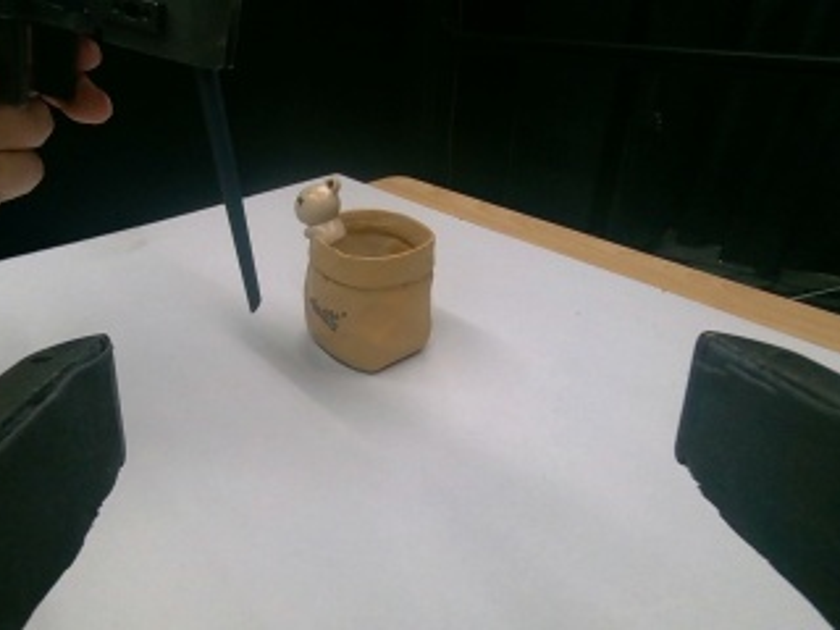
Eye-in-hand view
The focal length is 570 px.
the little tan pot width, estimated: 7.6 cm.
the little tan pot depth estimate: 31.8 cm.
